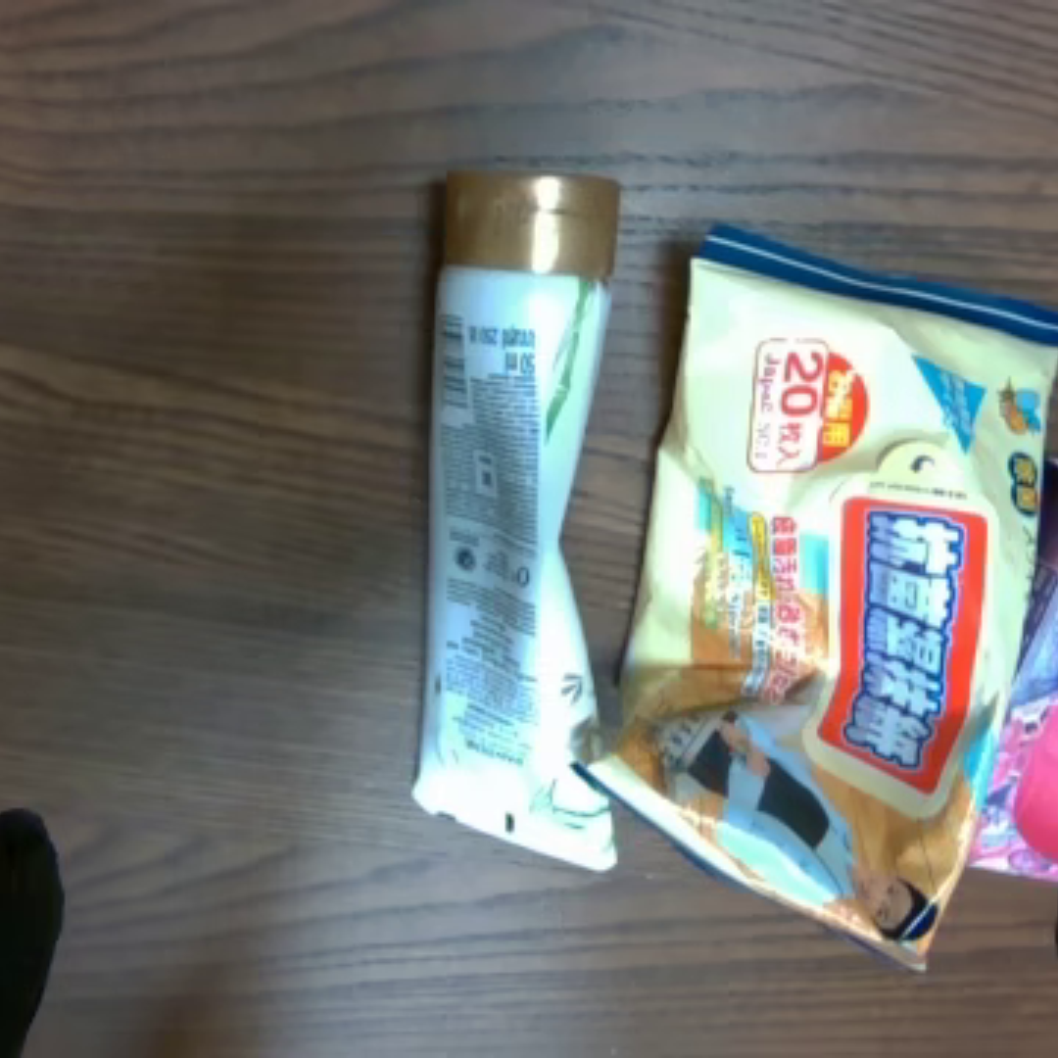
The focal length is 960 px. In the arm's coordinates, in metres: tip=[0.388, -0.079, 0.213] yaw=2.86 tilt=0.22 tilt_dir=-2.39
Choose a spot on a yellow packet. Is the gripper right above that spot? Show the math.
Yellow packet: at (850, 454)
Going straight down, the gripper lands at: (468, 480)
Error right in the image ≈ 0.110 m
Error up in the image ≈ 0.007 m
Image right, in the arm's axes = (cos(yaw), sin(yaw)) = (cos(2.86), sin(2.86)) = (-0.961, 0.278)
Image up, in the arm's axes = (-sin(yaw), cos(yaw)) = (-0.278, -0.961)
Move = error right × image right + error up × image up = 0.110 × (-0.961, 0.278) + 0.007 × (-0.278, -0.961) = (-0.108, 0.024) m
Goal = tip + move = (0.388, -0.079) + (-0.108, 0.024) = (0.280, -0.055) m
Length of the move = √((-0.108)² + 0.024²) = 0.111 m
Lined up (within 0.02 m)? 0.111 ≥ 0.02, so no
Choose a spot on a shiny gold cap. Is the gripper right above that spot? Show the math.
Shiny gold cap: at (530, 221)
Going straight down, the gripper lands at: (468, 480)
Error right in the image ≈ 0.016 m
Error up in the image ≈ 0.069 m
Image right, in the arm's axes = (cos(yaw), sin(yaw)) = (cos(2.86), sin(2.86)) = (-0.961, 0.278)
Image up, in the arm's axes = (-sin(yaw), cos(yaw)) = (-0.278, -0.961)
Move = error right × image right + error up × image up = 0.016 × (-0.961, 0.278) + 0.069 × (-0.278, -0.961) = (-0.035, -0.062) m
Goal = tip + move = (0.388, -0.079) + (-0.035, -0.062) = (0.353, -0.141) m
Length of the move = √((-0.035)² + (-0.062)²) = 0.071 m
Lined up (within 0.02 m)? 0.071 ≥ 0.02, so no
